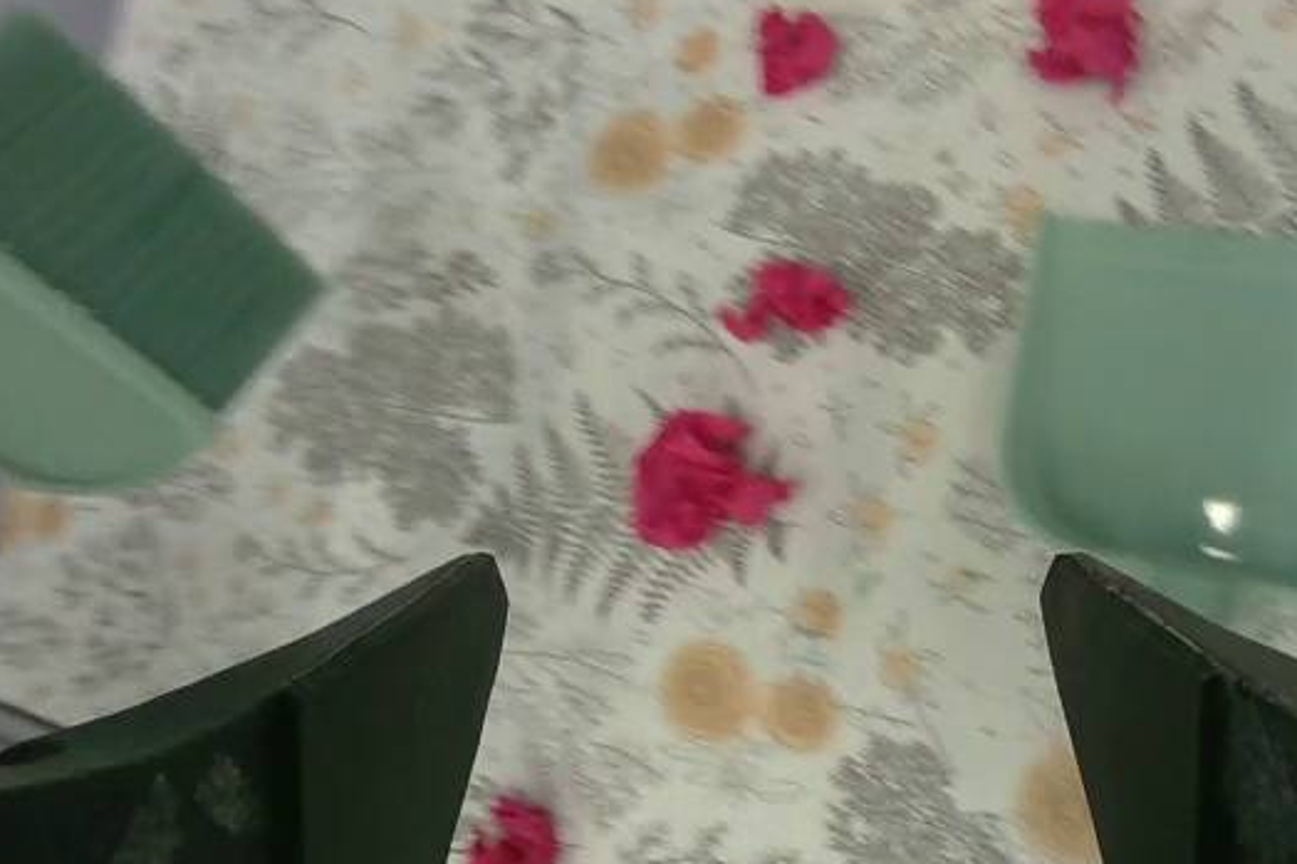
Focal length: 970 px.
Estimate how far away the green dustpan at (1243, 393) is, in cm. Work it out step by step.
Actual size ≈ 13.1 cm
Opposite edges: (1230, 613), (1254, 235)
Size in pixels = √((1254 - 1230)² + (613 - 235)²) = 379 px
Depth = focal length × actual size / size in pixels = 970 × 13.1 / 379 = 33.5 cm
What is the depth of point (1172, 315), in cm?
34.4
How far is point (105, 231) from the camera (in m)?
0.290
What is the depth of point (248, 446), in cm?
49.7
